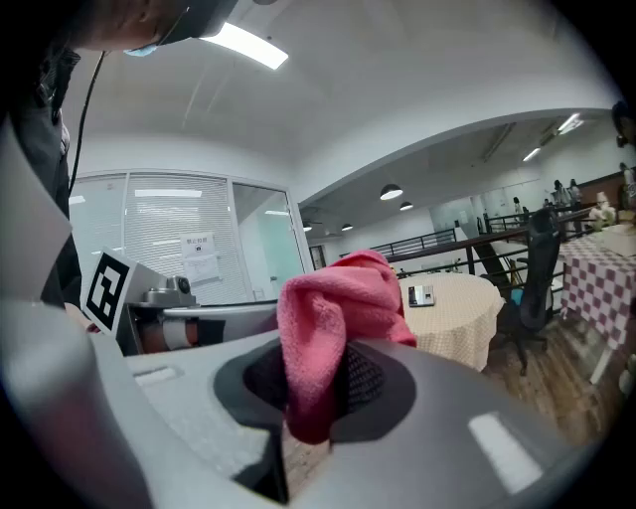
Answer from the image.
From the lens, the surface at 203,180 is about 1.46m away.
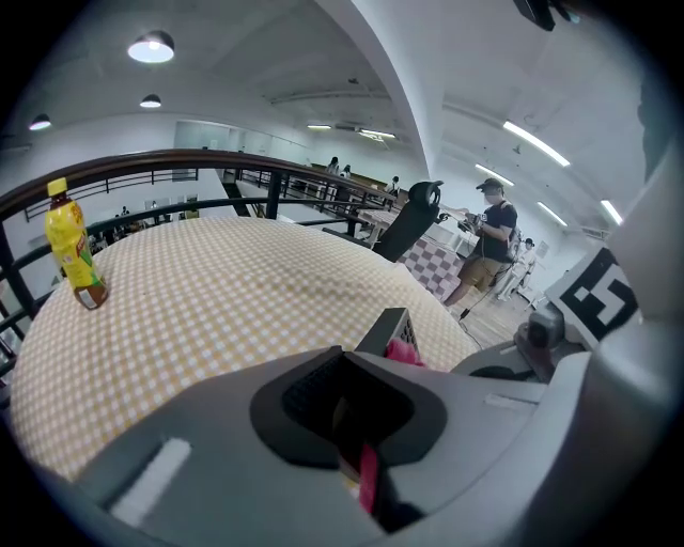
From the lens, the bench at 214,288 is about 0.26m away.
